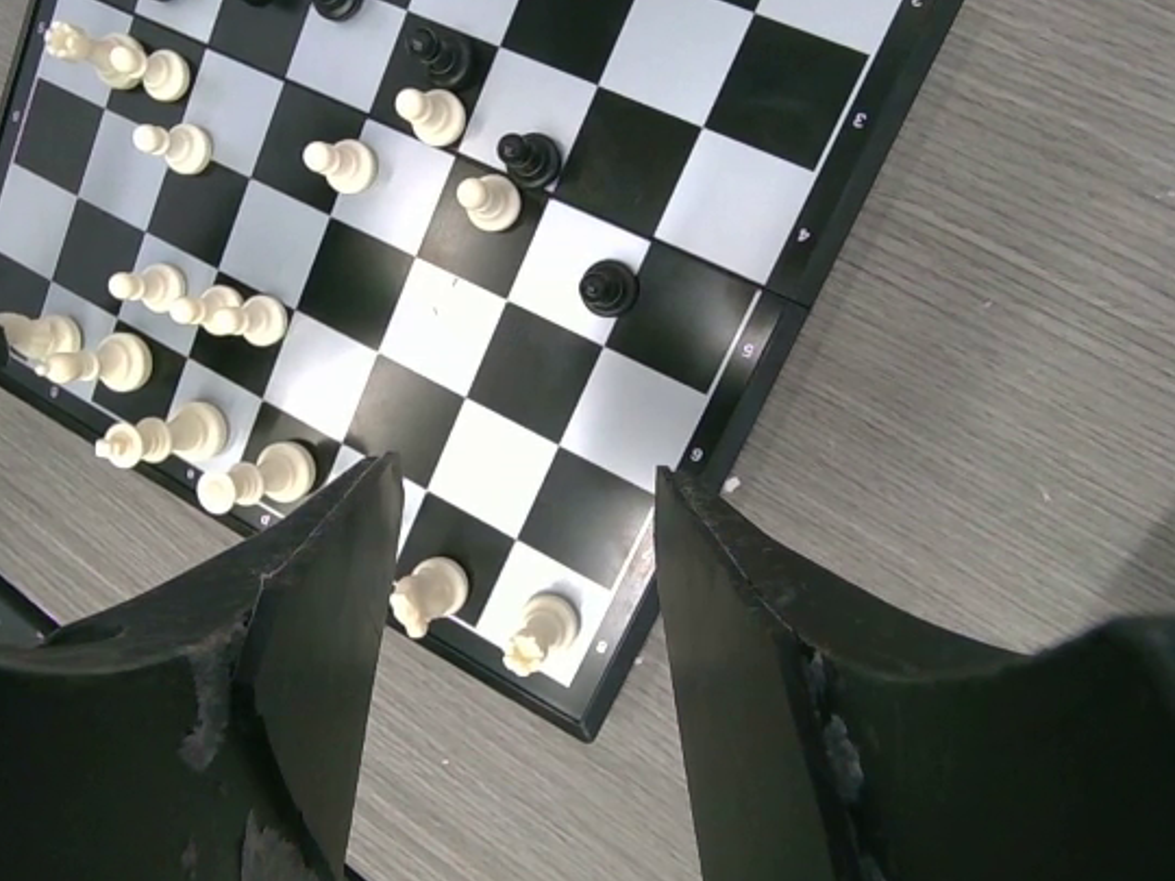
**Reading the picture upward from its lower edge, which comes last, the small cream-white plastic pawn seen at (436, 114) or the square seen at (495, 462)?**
the small cream-white plastic pawn

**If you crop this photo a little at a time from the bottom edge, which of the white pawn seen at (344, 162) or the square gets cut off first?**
the square

